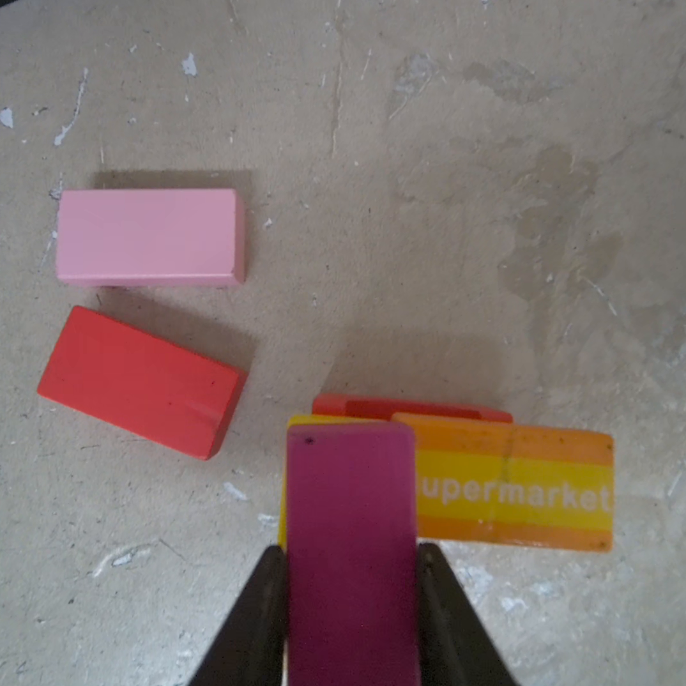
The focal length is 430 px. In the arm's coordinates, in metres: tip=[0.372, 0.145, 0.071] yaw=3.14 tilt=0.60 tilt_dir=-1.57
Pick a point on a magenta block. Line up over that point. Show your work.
Magenta block: at (352, 607)
Where the gripper would land: (342, 572)
Error right in the picture ≈ 0.002 m
Error up in the picture ≈ -0.003 m
Picture right, in the arm's axes = (cos(yaw), sin(yaw)) = (cos(3.14), sin(3.14)) = (-1.000, 0.002)
Picture up, in the arm's axes = (-sin(yaw), cos(yaw)) = (-0.002, -1.000)
Move = error right × picture right + error up × picture up = 0.002 × (-1.000, 0.002) + (-0.003) × (-0.002, -1.000) = (-0.002, 0.003) m
New position = tip + move = (0.372, 0.145) + (-0.002, 0.003) = (0.370, 0.148) m
Distance to move = √((-0.002)² + 0.003²) = 0.004 m
Lined up before the move (within 0.02 m)? 0.004 < 0.02, so yes
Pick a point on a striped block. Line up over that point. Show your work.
Striped block: at (512, 481)
Where the gripper would land: (342, 572)
Error right in the picture ≈ 0.044 m
Error up in the picture ≈ 0.014 m
Picture right, in the arm's axes = (cos(yaw), sin(yaw)) = (cos(3.14), sin(3.14)) = (-1.000, 0.002)
Picture up, in the arm's axes = (-sin(yaw), cos(yaw)) = (-0.002, -1.000)
Move = error right × picture right + error up × picture up = 0.044 × (-1.000, 0.002) + 0.014 × (-0.002, -1.000) = (-0.044, -0.014) m
New position = tip + move = (0.372, 0.145) + (-0.044, -0.014) = (0.328, 0.131) m
Distance to move = √((-0.044)² + (-0.014)²) = 0.046 m
Lined up before the move (within 0.02 m)? 0.046 ≥ 0.02, so no
